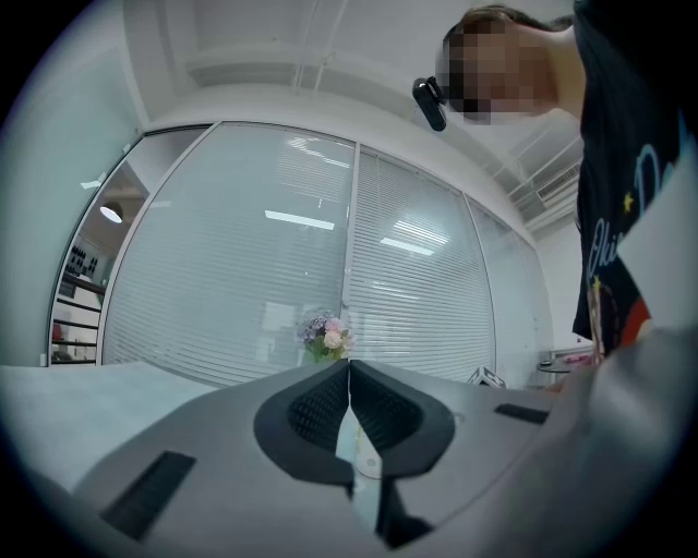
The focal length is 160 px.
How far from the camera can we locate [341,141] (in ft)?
3.28

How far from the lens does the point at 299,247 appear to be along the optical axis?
678 mm

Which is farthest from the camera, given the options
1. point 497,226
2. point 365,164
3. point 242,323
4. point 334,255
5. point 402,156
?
point 497,226

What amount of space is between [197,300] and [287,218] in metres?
0.51

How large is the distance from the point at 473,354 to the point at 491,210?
5.343 ft

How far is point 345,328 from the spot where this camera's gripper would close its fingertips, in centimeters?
37.1

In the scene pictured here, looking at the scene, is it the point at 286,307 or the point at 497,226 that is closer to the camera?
the point at 286,307

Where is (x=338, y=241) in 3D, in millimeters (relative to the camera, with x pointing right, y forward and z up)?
(-43, 742, 178)

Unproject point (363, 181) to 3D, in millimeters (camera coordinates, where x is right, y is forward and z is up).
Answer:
(98, 933, 616)

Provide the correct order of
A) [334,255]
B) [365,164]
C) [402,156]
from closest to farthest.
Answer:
[334,255] → [365,164] → [402,156]

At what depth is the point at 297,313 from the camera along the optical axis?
60.2 centimetres

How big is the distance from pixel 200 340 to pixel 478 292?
153.3 cm

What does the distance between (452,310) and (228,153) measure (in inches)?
63.87

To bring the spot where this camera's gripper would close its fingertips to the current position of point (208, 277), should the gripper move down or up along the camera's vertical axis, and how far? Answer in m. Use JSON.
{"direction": "up", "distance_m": 0.064}

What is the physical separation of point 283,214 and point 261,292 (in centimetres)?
37.4

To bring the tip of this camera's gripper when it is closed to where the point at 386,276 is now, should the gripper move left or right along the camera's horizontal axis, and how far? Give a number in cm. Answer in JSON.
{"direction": "right", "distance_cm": 17.5}

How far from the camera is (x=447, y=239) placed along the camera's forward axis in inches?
39.85

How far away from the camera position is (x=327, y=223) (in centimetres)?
75.2

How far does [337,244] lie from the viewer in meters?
0.73

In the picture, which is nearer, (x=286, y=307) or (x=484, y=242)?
(x=286, y=307)

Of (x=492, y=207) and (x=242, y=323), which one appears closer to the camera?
(x=242, y=323)

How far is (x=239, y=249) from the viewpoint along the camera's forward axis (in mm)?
601

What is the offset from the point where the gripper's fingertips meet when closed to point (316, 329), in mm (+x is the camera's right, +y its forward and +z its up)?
(-96, 337, -87)

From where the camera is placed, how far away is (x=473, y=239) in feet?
3.72

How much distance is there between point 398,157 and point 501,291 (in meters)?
1.39

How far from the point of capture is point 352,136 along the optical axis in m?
1.07

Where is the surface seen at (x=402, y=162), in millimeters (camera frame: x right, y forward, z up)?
(450, 1144, 962)
